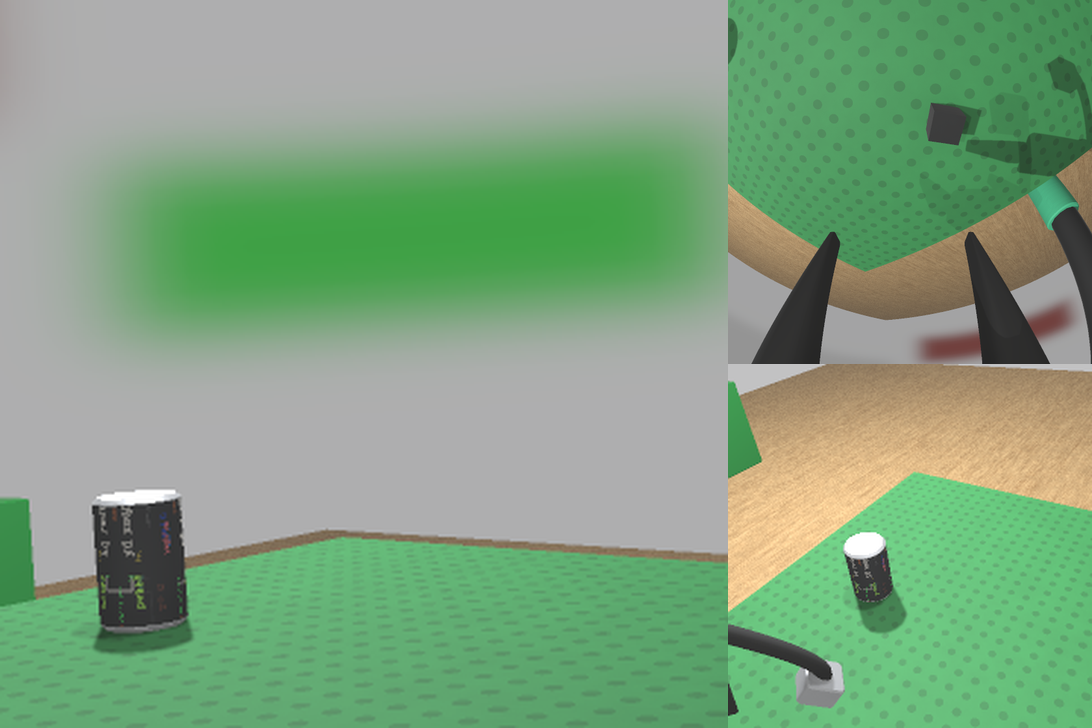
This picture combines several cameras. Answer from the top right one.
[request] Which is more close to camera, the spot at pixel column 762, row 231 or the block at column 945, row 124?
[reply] The block at column 945, row 124 is the nearer one.
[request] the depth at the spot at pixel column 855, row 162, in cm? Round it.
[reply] Roughly 24 centimeters from the viewpoint.
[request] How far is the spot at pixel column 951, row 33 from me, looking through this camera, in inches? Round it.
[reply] Estimated at 6 inches.
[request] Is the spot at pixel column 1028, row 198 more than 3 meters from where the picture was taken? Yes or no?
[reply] no
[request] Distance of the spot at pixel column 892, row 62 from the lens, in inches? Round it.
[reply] The camera is 6 inches from the spot at pixel column 892, row 62.
